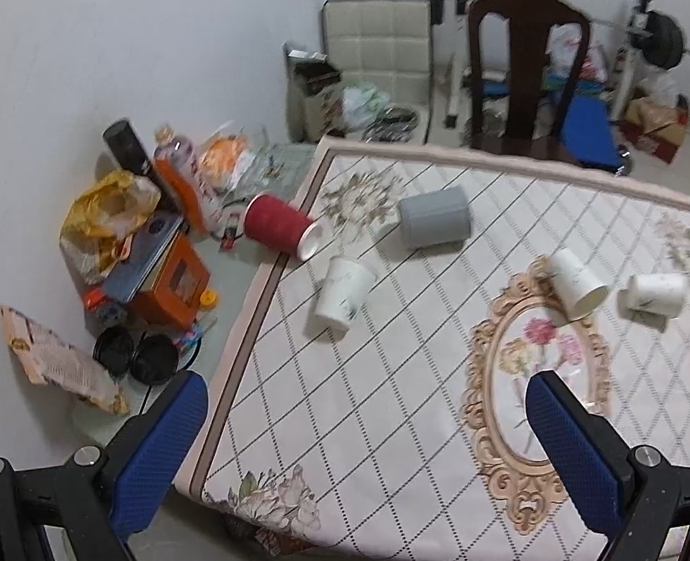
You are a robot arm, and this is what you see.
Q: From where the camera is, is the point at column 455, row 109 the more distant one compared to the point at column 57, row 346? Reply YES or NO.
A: YES
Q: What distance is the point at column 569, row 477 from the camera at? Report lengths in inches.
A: Roughly 3.3 inches
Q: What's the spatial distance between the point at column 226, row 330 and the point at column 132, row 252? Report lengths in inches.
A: Roughly 7.3 inches
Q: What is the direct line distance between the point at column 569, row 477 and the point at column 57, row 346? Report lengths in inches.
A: Roughly 23.1 inches
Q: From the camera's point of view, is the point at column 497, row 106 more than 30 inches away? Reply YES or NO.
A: YES
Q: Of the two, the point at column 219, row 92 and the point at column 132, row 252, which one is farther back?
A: The point at column 219, row 92
